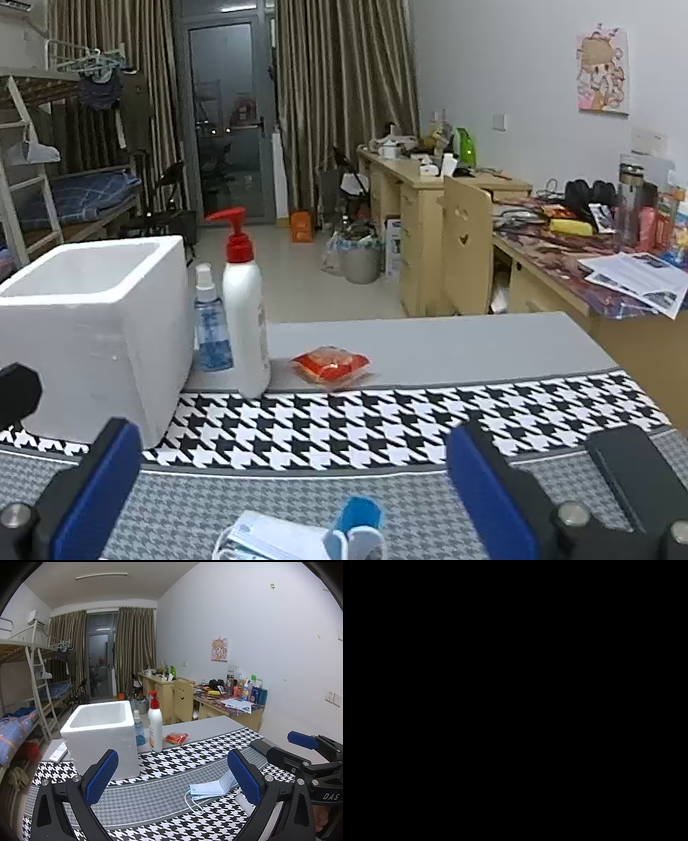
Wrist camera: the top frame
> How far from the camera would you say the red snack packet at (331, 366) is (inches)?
Around 18.6 inches.
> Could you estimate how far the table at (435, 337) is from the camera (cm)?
The depth is 57.8 centimetres.
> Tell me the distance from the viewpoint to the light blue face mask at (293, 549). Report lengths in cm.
The light blue face mask at (293, 549) sits about 26.2 centimetres away.
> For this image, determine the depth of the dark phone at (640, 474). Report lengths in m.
I'd say 0.305 metres.
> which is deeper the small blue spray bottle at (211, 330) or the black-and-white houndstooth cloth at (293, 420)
The more distant is the small blue spray bottle.
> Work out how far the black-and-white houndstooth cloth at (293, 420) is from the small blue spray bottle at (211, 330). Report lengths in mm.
The distance is about 147 millimetres.
